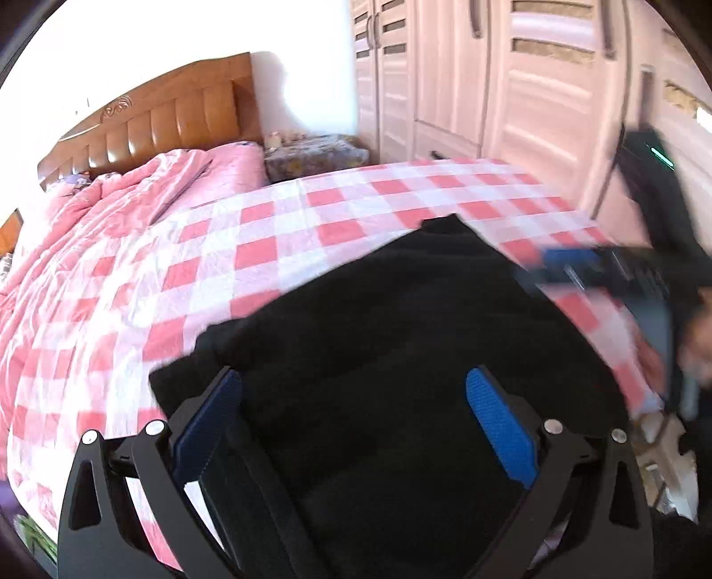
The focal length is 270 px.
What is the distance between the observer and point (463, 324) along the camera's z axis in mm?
181

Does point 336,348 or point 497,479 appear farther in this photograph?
point 336,348

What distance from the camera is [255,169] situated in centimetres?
101.0

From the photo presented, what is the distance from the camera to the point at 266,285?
292 mm

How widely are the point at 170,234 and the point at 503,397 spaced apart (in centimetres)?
50.6

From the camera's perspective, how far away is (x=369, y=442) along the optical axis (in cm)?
12.5

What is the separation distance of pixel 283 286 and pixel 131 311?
0.730 ft

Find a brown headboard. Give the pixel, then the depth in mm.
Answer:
(178,116), 1035 mm

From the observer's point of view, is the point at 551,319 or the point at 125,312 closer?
the point at 551,319

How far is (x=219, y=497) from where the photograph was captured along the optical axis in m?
0.097

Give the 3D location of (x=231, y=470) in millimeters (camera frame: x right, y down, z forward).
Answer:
(-63, 90, 108)

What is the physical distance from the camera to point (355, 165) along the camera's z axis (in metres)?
1.359

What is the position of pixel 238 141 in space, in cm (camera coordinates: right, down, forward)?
(-62.6, -80.9, 121.4)

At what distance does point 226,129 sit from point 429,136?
3.513 feet

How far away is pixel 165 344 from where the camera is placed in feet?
0.788

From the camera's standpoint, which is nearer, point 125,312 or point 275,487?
point 275,487

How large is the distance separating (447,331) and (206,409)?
0.502ft

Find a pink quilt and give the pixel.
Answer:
[111,214]

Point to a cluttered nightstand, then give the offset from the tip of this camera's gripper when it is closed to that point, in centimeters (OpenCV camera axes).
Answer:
[316,156], offset (-19.9, -73.9, 115.6)

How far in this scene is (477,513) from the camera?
0.089m
